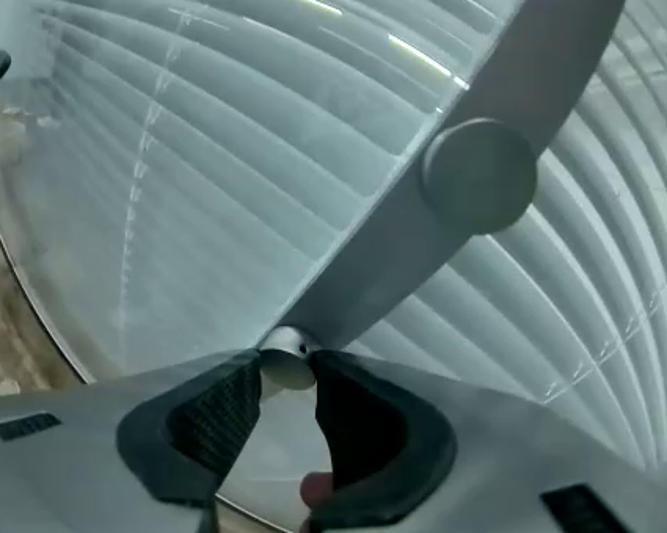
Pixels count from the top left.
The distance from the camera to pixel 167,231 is 14.3 cm.
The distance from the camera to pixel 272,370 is 10.9 cm.
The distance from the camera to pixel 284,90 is 9.0 cm.
